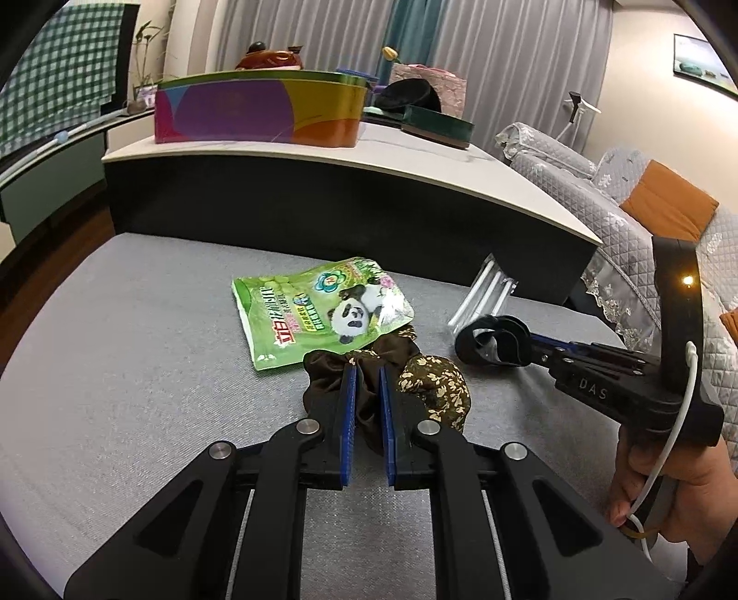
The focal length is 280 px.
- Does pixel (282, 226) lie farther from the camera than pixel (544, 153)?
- no
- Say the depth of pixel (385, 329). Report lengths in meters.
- 0.198 meters
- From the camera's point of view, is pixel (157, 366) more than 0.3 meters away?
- no
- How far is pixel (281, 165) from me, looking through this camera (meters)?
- 0.211 meters
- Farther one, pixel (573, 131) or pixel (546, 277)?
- pixel (573, 131)
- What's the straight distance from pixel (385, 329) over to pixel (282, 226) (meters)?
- 0.137 meters
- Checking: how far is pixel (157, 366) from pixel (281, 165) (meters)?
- 0.183 meters
